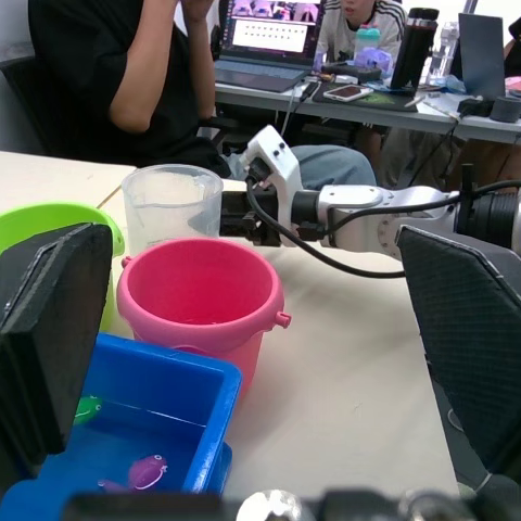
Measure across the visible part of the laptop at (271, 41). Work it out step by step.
Actual size ≈ 29.9 cm
Endpoints: (222, 33), (315, 49)
Apparent size = √((315 − 222)² + (49 − 33)²) = 94 px
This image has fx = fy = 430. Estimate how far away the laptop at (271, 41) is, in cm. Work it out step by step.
Distance from the camera = focal length × actual size / apparent size = 430 × 29.9 / 94 = 136.8 cm
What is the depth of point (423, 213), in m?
0.356
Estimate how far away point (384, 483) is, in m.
0.275
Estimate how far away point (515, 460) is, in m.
0.064
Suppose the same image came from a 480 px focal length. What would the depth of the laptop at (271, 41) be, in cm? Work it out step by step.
Distance from the camera = focal length × actual size / apparent size = 480 × 29.9 / 94 = 152.7 cm
